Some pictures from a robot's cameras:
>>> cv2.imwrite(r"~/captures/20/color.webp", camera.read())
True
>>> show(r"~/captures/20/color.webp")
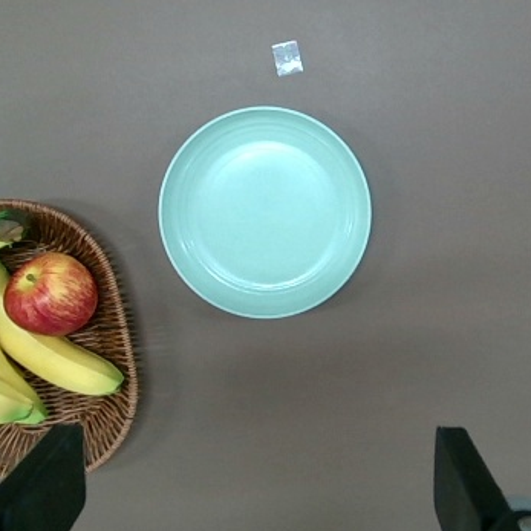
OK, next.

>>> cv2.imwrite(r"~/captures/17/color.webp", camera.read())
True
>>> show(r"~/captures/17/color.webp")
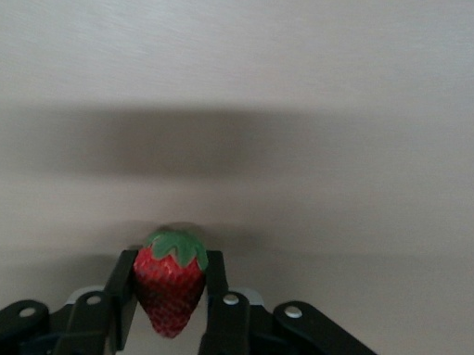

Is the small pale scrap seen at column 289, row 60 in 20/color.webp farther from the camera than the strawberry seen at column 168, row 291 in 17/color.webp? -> Yes.
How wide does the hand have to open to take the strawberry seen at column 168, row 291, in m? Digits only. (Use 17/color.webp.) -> 0.029
